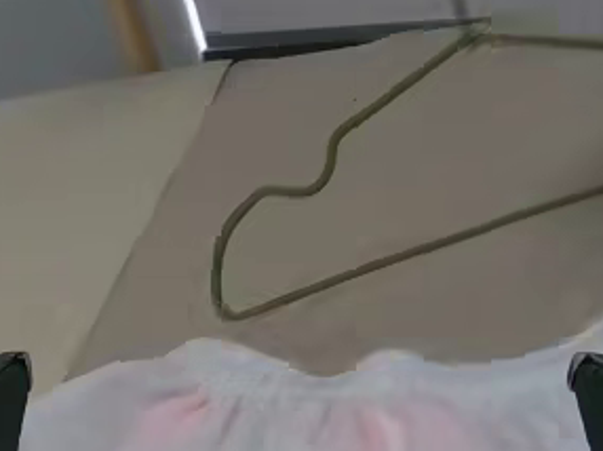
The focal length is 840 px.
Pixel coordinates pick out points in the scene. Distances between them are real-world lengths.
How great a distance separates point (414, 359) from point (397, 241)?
4.79 inches

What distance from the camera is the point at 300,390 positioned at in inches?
14.55

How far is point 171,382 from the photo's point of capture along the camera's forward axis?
1.325ft

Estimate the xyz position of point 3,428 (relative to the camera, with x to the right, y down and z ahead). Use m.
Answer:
(-0.034, 0.023, 0.089)

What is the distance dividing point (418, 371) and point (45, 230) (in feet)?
1.094

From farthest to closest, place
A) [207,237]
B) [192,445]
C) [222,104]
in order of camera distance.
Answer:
1. [222,104]
2. [207,237]
3. [192,445]

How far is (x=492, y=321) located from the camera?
1.331 ft

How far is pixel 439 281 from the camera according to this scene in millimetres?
443

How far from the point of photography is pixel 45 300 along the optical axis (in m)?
0.510

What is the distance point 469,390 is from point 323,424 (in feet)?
0.206

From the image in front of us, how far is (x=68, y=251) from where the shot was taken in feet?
1.834

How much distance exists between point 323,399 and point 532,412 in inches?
3.39

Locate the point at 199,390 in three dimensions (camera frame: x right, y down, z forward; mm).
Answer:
(-49, 79, 391)

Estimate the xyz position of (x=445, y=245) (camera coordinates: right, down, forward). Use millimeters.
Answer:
(78, 12, 468)

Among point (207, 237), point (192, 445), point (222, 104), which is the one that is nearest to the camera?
point (192, 445)

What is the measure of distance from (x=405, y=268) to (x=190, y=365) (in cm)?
13.0

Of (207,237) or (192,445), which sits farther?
(207,237)

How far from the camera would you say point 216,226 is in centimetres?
54.3

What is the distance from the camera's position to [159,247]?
0.535 m

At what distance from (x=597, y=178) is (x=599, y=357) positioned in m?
0.407

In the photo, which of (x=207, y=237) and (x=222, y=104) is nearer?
(x=207, y=237)

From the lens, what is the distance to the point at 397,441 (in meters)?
0.332
